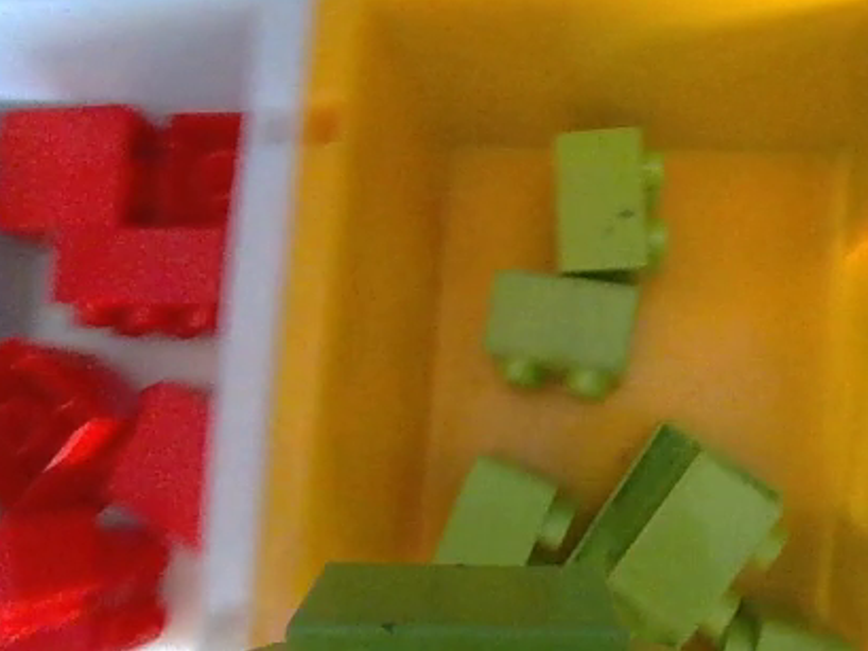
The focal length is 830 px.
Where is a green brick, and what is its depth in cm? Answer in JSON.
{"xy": [563, 327], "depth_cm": 17.9}
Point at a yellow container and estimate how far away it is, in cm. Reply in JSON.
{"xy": [837, 85], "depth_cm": 16.4}
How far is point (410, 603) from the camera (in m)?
0.079
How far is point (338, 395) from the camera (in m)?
0.149
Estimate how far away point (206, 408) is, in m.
0.195
